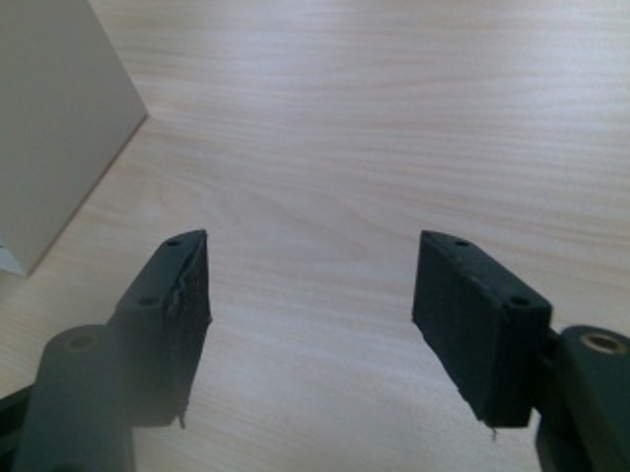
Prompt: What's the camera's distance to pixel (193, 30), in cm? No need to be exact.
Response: Around 32 cm

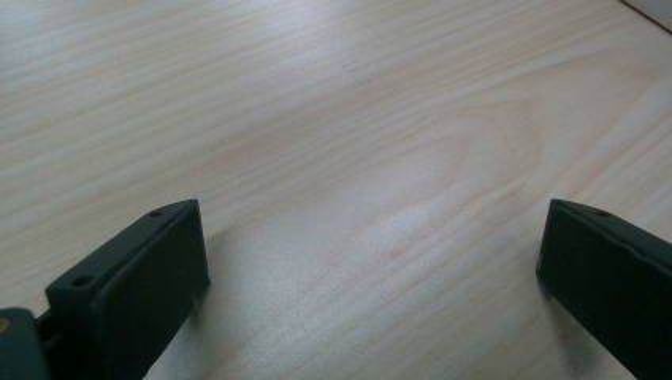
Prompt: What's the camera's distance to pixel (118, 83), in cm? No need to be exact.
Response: Around 15 cm

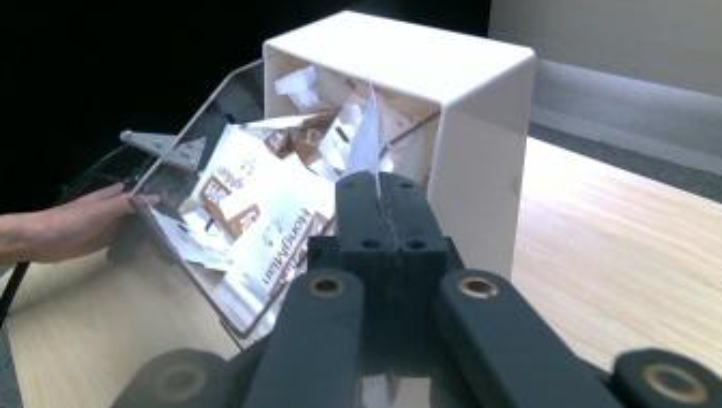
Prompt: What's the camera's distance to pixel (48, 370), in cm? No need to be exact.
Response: Around 41 cm

